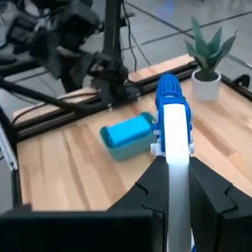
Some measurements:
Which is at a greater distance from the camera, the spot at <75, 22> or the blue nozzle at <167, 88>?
spot at <75, 22>

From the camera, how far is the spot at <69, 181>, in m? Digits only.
0.604

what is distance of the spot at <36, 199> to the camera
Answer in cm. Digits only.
58.3

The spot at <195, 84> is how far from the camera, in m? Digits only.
0.739

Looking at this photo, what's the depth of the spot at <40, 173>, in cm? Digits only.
64.3

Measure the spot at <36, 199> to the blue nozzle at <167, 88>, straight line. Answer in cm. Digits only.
55.2

